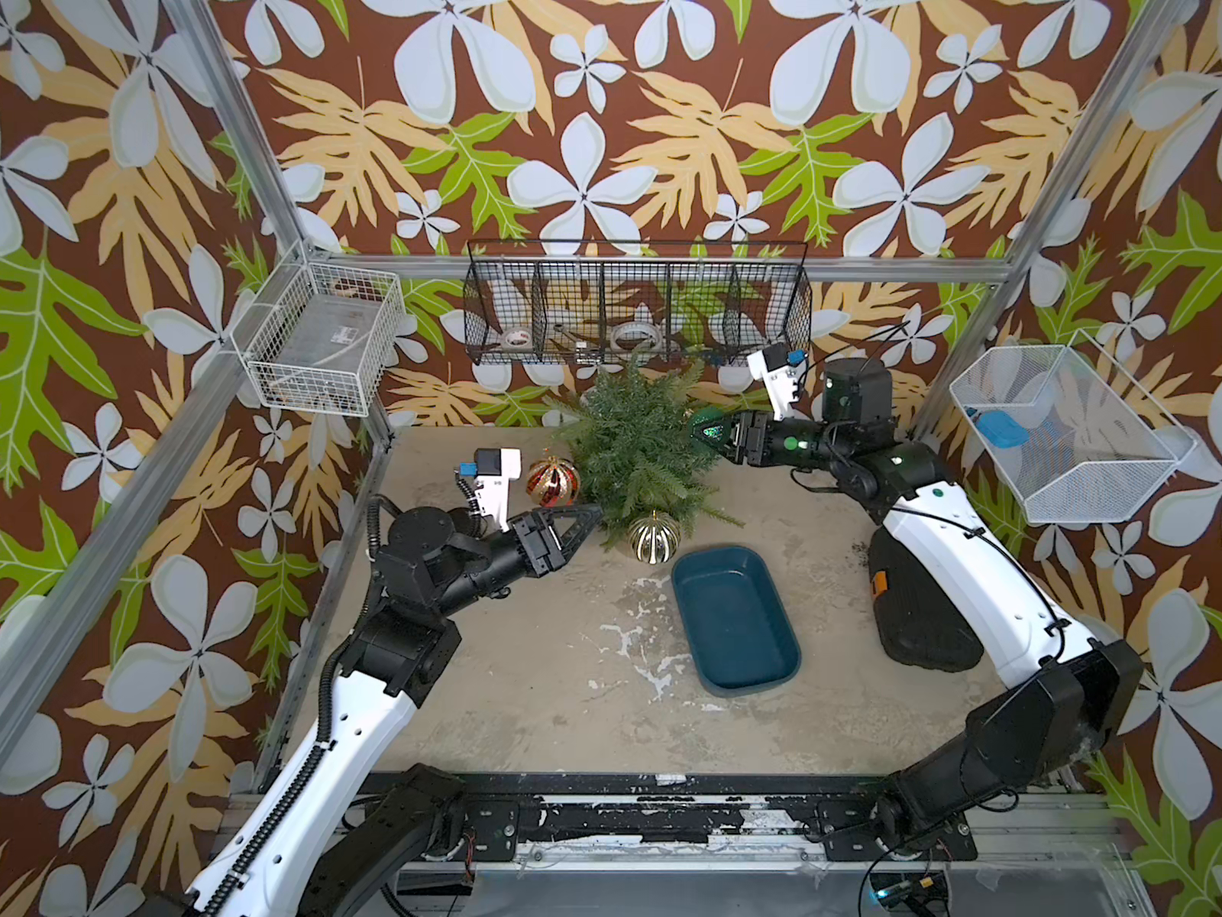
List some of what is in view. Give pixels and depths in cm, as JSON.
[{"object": "gold ribbed ornament", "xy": [654, 539], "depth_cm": 75.4}, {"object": "black wire basket", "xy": [606, 301], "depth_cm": 99.0}, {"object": "white mesh basket", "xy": [1075, 445], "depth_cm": 83.1}, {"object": "white wire basket", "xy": [315, 333], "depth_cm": 87.6}, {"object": "blue object in mesh basket", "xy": [1003, 429], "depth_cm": 87.7}, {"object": "teal plastic tray", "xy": [741, 637], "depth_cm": 92.1}]
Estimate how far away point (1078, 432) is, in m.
0.83
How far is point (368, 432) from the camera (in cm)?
122.9
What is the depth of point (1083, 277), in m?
0.83
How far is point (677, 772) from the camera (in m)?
0.82
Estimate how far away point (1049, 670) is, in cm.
42.8
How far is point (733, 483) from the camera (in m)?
1.13
